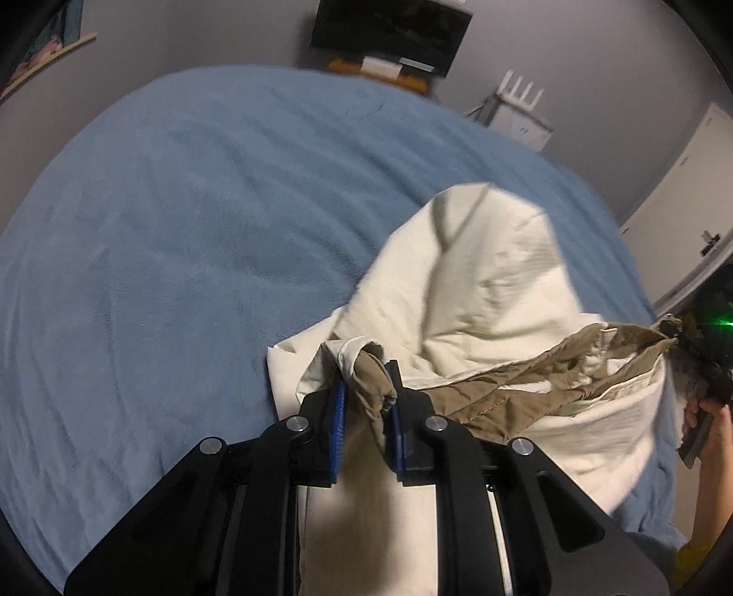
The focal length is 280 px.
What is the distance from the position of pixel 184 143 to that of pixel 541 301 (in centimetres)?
62.1

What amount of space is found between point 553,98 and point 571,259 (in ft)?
4.647

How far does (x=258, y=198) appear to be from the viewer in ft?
1.154

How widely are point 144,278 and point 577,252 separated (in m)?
0.783

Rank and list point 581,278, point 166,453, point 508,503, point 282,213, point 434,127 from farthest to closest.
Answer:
1. point 434,127
2. point 581,278
3. point 282,213
4. point 166,453
5. point 508,503

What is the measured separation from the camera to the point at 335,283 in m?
0.303

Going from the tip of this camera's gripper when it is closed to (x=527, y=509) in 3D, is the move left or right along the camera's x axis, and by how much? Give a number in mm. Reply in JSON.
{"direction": "right", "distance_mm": 38}

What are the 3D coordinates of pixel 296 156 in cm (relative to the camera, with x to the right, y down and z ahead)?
(-12.0, -24.8, 41.9)

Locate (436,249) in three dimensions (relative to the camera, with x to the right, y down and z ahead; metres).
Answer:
(0.069, -0.054, 0.274)

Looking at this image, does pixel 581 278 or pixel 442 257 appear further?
pixel 581 278

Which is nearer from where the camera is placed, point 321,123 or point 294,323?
point 294,323

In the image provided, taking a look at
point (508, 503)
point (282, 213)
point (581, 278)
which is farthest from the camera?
point (581, 278)

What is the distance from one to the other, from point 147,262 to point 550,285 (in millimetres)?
478

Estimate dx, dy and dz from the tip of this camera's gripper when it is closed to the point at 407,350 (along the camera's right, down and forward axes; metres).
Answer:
(0.034, 0.006, 0.109)

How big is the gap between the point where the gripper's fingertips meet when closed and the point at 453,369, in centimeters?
12.6

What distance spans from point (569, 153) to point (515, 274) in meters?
1.903

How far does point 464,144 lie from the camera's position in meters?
0.599

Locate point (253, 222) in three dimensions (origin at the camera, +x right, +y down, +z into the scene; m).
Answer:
(-0.147, -0.103, 0.330)

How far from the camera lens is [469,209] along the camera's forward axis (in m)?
0.255

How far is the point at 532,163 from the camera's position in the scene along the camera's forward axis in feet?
2.247

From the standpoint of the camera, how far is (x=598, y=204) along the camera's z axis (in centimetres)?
66.7

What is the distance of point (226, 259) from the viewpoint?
0.970 ft

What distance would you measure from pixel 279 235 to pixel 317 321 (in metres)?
0.133

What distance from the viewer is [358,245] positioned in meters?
0.347

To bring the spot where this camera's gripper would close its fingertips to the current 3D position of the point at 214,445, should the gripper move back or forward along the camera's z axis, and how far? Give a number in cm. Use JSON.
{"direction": "back", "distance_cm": 6.7}

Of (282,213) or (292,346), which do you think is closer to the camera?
(292,346)

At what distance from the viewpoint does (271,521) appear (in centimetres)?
4.3
